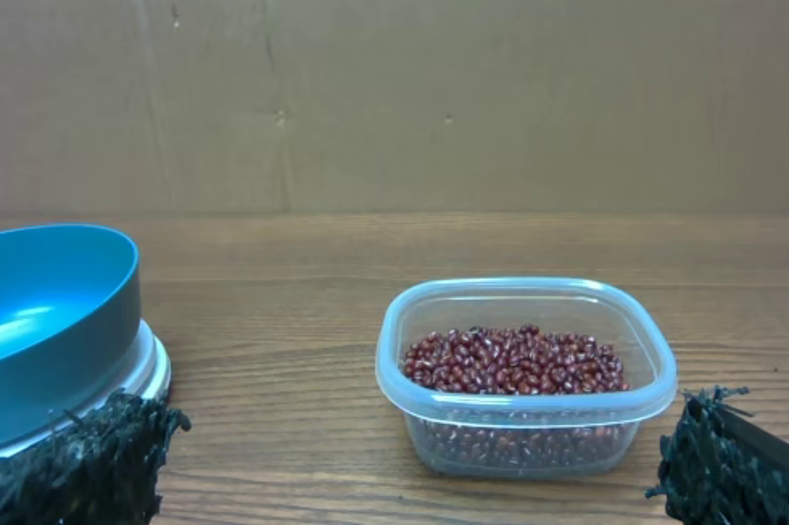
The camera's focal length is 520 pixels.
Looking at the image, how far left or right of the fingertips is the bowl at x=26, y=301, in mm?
Left: 283 mm.
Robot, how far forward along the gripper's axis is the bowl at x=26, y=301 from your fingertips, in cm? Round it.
~24 cm.
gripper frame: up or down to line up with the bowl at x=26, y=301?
Down.
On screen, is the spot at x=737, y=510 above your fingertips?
No.
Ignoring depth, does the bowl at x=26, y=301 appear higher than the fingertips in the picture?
Yes.
